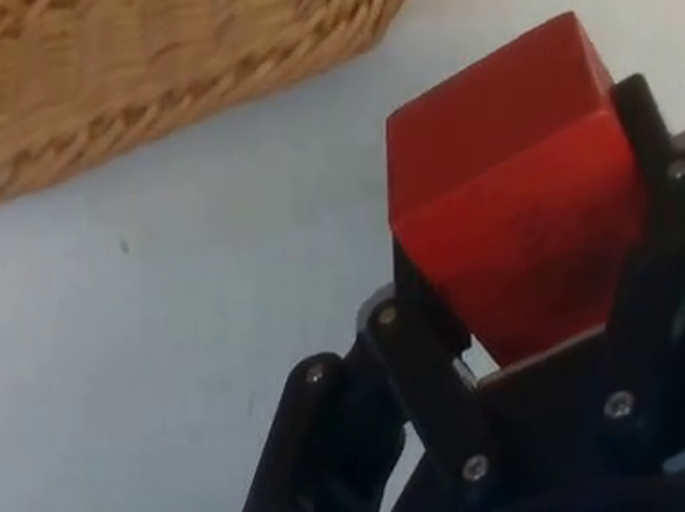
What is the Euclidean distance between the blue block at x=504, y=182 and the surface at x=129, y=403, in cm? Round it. I can't tell, because I don't see any blue block.
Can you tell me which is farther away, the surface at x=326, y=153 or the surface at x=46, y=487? The surface at x=46, y=487
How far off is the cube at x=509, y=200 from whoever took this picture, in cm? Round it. 19 cm
